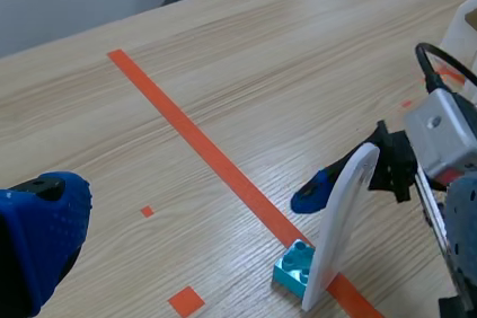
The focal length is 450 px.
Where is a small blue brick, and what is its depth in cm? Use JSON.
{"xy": [294, 270], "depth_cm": 33.1}
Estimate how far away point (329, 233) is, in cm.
27.8
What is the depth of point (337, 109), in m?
0.47
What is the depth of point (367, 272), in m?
0.35
